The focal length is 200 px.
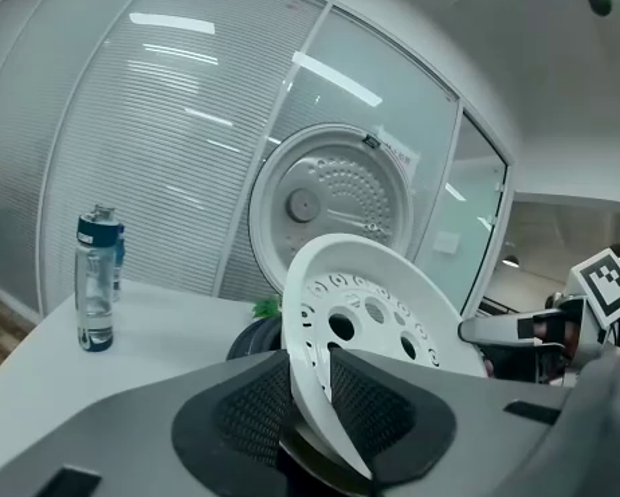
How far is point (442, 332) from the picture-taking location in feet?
0.609

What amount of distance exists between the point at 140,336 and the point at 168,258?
0.599m

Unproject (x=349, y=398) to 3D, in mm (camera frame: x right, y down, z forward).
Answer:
(20, 77, 90)

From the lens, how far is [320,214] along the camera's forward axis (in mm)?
294

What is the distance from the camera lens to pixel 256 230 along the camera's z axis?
0.841ft

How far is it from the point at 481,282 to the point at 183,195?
7.539ft

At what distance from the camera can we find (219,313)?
569 mm

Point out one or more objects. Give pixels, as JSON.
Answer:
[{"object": "tray", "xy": [372, 308]}]

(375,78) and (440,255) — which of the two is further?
(440,255)

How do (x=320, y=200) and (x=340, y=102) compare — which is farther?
(x=340, y=102)

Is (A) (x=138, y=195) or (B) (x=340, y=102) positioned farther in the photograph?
(B) (x=340, y=102)

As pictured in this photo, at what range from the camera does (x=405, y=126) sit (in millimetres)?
1029

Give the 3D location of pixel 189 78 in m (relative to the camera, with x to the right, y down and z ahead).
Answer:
(-0.550, -0.783, 0.690)

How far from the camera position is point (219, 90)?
744 millimetres

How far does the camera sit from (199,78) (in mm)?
703

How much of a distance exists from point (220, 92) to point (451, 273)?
1.982 m

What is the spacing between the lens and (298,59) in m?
0.801

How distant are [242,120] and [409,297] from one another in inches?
37.95
